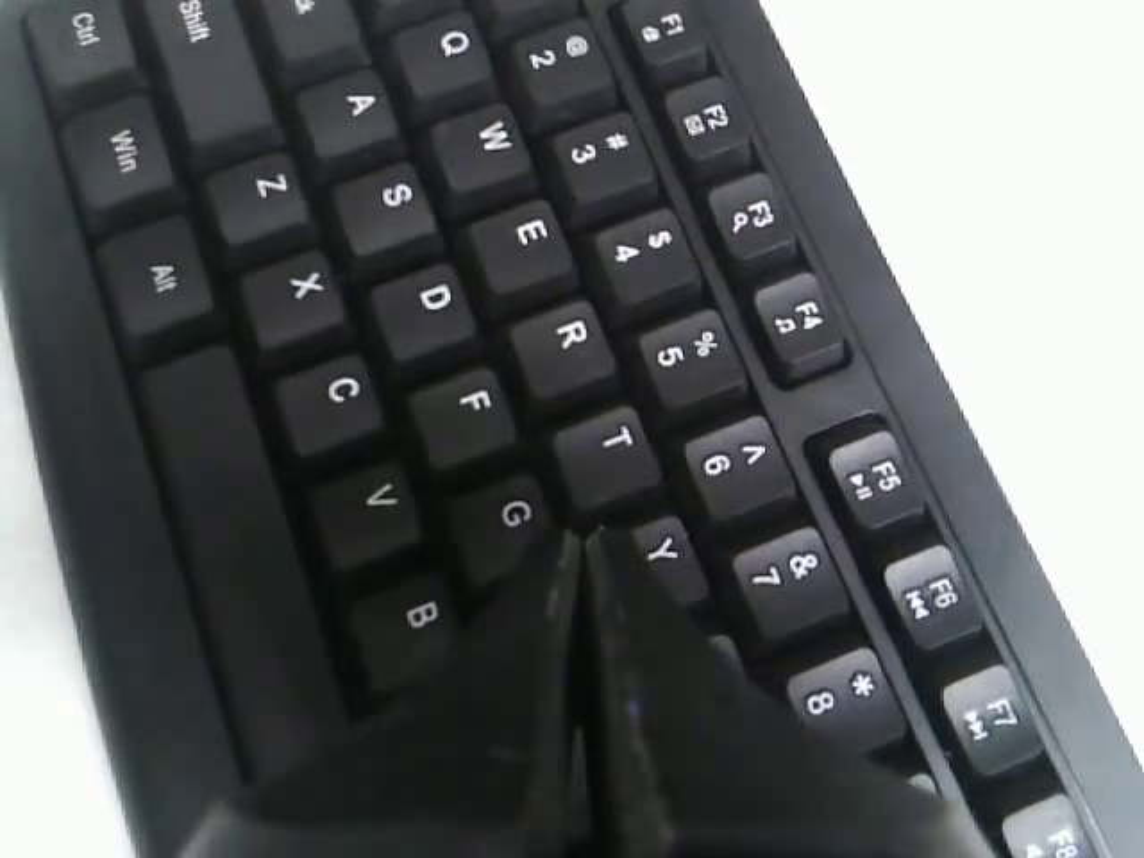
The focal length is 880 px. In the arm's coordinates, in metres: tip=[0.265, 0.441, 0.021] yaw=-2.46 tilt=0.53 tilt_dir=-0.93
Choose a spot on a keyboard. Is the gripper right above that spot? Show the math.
Keyboard: pixel (390, 286)
Spot straight below the gripper: (576, 630)
Gap right in the image ≈ -0.032 m
Gap up in the image ≈ 0.054 m
Image right, in the arm's axes = (cos(yaw), sin(yaw)) = (cos(-2.46), sin(-2.46)) = (-0.777, -0.630)
Image up, in the arm's axes = (-sin(yaw), cos(yaw)) = (0.630, -0.777)
Move = gap right · image right + gap up · image up = -0.032 · (-0.777, -0.630) + 0.054 · (0.630, -0.777) = (0.059, -0.022) m
Target = tip + move = (0.265, 0.441) + (0.059, -0.022) = (0.324, 0.419) m
Distance to move = √(0.059² + (-0.022)²) = 0.063 m
Lined up (within 0.02 m)? 0.063 ≥ 0.02, so no
